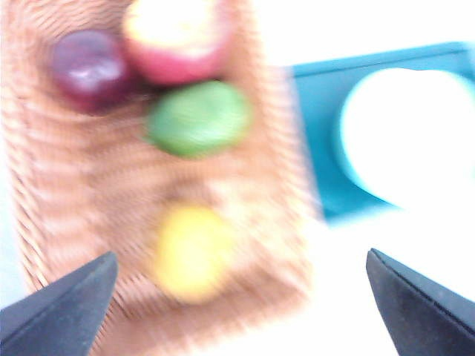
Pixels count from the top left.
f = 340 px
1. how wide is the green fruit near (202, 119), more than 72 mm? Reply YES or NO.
NO
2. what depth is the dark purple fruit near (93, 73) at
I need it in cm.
24.4 cm
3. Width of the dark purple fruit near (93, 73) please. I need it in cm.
5.3 cm
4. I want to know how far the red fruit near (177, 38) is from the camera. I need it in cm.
24.3 cm
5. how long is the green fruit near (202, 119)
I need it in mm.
86 mm
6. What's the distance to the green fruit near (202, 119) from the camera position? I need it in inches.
10.2 in
